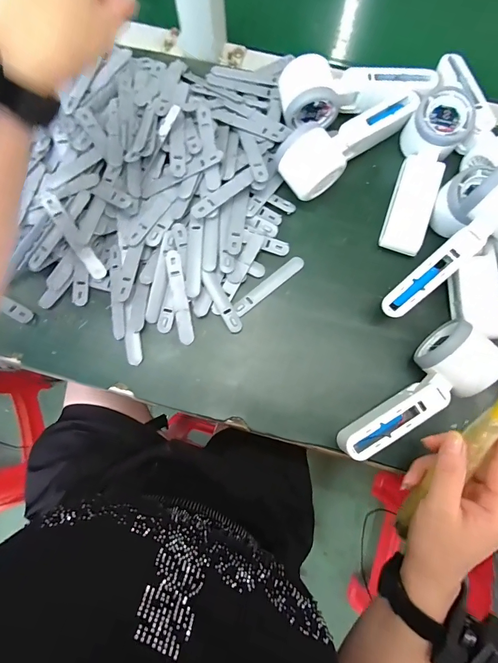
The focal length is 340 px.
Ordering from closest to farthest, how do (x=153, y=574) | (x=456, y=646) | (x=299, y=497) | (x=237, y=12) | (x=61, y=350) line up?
(x=153, y=574) < (x=456, y=646) < (x=61, y=350) < (x=299, y=497) < (x=237, y=12)

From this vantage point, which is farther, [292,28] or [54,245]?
[292,28]

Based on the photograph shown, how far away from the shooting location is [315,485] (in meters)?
1.03

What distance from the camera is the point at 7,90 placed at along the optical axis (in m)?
0.18

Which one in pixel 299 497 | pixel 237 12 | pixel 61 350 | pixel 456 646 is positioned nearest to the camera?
pixel 456 646

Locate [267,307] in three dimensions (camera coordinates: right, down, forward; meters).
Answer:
(0.019, -0.025, 0.360)

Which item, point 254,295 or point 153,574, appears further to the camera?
point 254,295

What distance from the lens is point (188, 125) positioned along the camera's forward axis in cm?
37.1

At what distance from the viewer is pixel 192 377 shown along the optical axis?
1.130 ft

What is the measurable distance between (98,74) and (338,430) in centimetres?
46.7

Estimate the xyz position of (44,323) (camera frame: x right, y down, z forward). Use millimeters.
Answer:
(-210, -8, 352)

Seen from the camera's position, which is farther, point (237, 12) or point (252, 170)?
point (237, 12)

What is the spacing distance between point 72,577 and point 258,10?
761mm

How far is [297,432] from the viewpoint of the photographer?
336 millimetres

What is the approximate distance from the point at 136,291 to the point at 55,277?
0.09m

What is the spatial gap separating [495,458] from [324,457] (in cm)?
83.4

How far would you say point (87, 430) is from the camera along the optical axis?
49.1 centimetres

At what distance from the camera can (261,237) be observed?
0.37 meters

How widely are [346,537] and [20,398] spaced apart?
95.6 cm

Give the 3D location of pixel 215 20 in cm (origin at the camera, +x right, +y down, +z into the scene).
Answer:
(-3.8, -34.8, 38.2)

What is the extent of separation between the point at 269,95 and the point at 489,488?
17.71 inches

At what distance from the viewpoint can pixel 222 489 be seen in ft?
1.39

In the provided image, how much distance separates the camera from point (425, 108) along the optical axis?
0.35m
